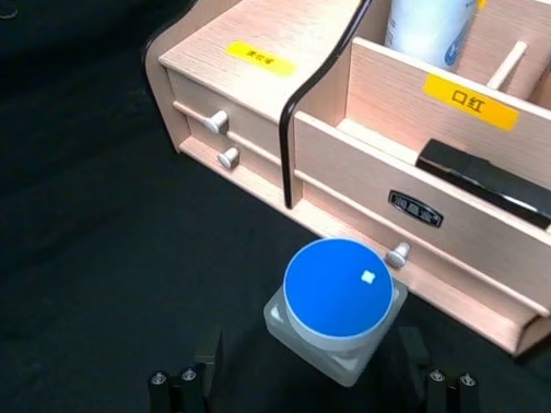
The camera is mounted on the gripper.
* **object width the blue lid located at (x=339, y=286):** 5.3 cm
